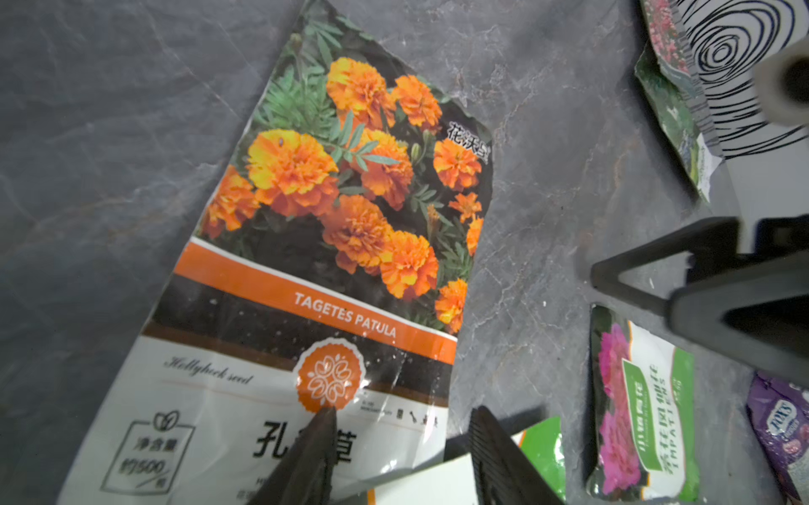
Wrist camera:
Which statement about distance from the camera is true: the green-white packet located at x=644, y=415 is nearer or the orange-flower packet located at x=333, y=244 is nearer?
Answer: The orange-flower packet is nearer.
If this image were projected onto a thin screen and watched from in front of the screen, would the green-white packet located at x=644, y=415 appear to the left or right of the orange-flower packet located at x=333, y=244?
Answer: Right.
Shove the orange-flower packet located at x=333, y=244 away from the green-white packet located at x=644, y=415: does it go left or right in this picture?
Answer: Left.
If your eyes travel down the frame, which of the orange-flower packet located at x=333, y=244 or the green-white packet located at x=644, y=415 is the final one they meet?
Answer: The green-white packet.
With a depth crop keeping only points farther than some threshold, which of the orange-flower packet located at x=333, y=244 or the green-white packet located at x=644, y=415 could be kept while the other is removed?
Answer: The green-white packet.
